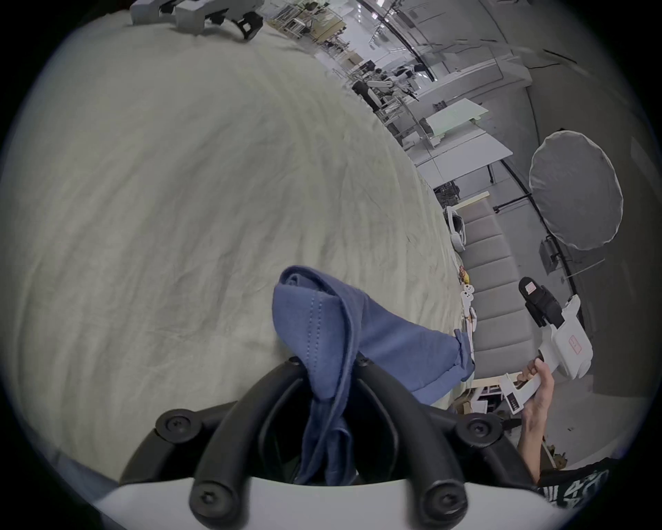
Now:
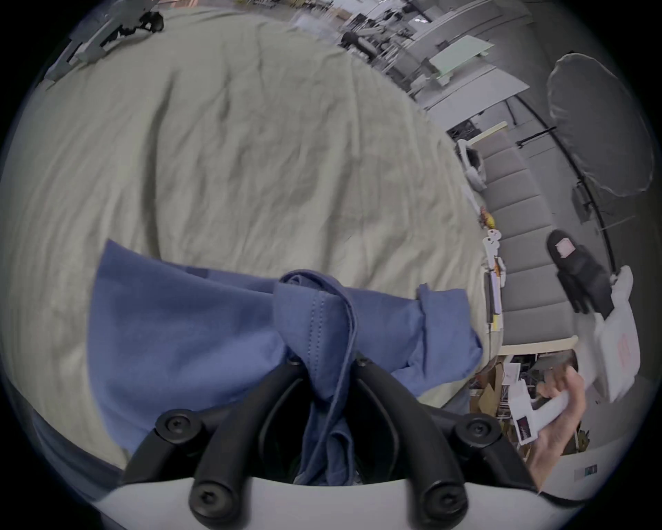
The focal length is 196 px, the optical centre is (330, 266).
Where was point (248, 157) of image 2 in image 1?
[373, 236]
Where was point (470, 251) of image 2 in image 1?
[453, 303]
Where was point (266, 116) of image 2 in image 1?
[371, 201]
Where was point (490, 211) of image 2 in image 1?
[466, 269]
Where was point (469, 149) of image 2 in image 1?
[454, 215]
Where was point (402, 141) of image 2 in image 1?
[419, 219]
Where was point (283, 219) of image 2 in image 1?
[391, 282]
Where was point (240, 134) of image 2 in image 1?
[365, 215]
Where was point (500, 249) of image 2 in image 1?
[473, 301]
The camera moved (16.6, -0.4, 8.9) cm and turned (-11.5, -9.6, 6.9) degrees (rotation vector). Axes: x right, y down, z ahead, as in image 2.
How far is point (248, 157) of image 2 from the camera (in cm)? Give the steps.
Same point in image 1: (373, 236)
Lens distortion: too large to triangulate
Depth by eye ≈ 14.8 cm
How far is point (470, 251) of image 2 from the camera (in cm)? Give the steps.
Same point in image 1: (453, 303)
Lens distortion: too large to triangulate
Depth by eye ≈ 44.4 cm
